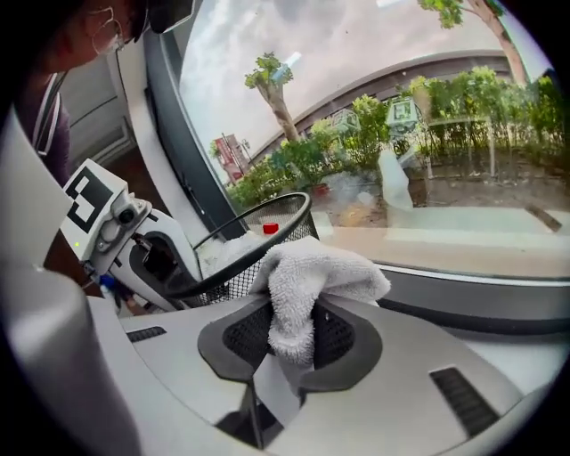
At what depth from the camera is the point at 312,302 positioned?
8.1 cm

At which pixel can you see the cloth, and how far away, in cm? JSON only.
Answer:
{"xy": [312, 277], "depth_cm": 8.3}

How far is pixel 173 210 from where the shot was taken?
1.059 metres

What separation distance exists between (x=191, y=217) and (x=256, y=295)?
1445 mm

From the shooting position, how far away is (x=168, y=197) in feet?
3.385

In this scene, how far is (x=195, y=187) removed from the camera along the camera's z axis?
0.577 m

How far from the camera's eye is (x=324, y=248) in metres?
0.092

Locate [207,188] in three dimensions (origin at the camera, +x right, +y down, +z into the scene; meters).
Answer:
(-0.398, -0.189, 0.595)

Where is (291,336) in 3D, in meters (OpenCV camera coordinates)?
(0.003, 0.077, 0.080)

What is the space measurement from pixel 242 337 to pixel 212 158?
2.388 ft

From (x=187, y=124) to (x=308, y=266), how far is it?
2.723ft

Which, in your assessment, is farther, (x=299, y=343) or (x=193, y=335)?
(x=299, y=343)

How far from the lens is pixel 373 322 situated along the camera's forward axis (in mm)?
51

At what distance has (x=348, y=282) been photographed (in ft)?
0.276

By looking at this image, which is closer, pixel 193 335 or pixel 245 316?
pixel 193 335

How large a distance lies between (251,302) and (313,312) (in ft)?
0.140

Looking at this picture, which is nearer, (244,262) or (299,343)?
(299,343)

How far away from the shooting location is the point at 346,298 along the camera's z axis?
0.260ft
